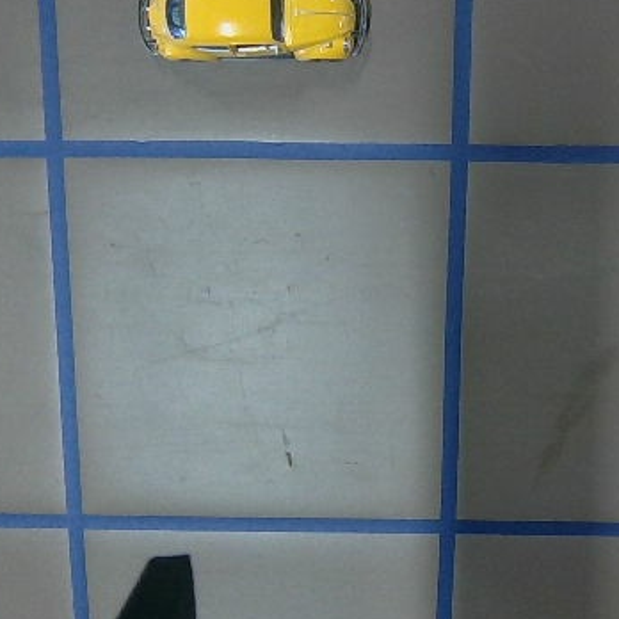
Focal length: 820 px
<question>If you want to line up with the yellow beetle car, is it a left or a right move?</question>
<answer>left</answer>
